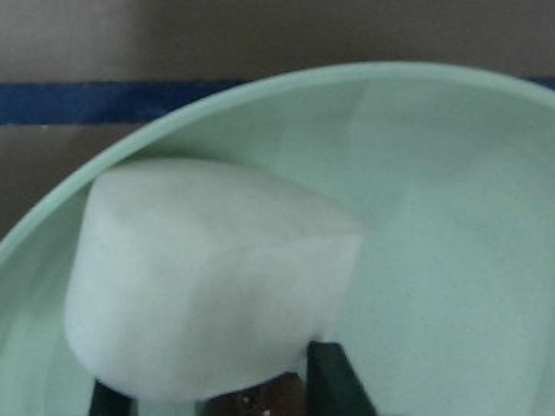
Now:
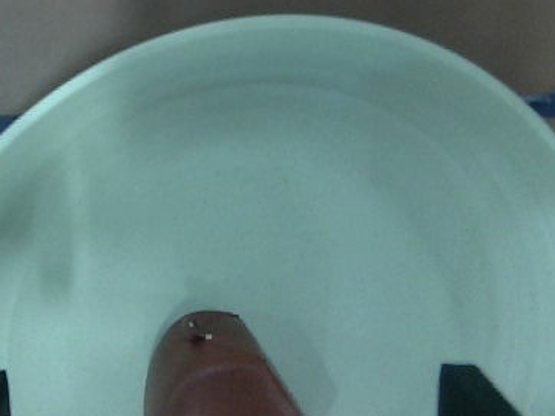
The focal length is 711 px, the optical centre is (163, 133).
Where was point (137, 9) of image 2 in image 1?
out of view
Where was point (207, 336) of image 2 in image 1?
moved
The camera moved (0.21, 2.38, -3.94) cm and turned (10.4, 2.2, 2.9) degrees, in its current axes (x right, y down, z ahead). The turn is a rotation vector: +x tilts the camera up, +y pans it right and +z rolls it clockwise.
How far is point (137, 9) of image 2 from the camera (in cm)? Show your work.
Same point in image 1: out of view, so can't triangulate
Depth ≈ 19.4 cm
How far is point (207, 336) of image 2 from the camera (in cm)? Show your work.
Same point in image 1: it moved, so can't triangulate
Depth ≈ 18.9 cm
